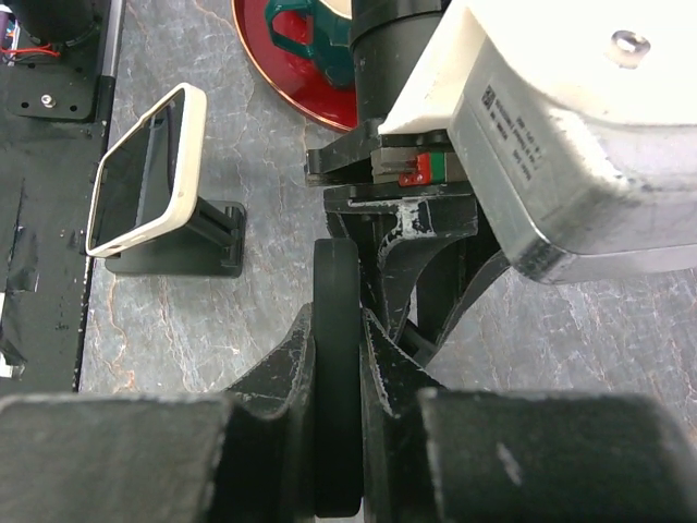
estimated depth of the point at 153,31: 42.1 cm
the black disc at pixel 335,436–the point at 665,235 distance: 7.8 cm
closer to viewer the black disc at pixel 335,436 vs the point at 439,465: the point at 439,465
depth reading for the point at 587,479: 3.1 cm
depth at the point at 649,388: 41.6 cm
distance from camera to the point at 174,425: 3.3 cm
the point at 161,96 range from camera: 40.7 cm
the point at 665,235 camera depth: 6.2 cm
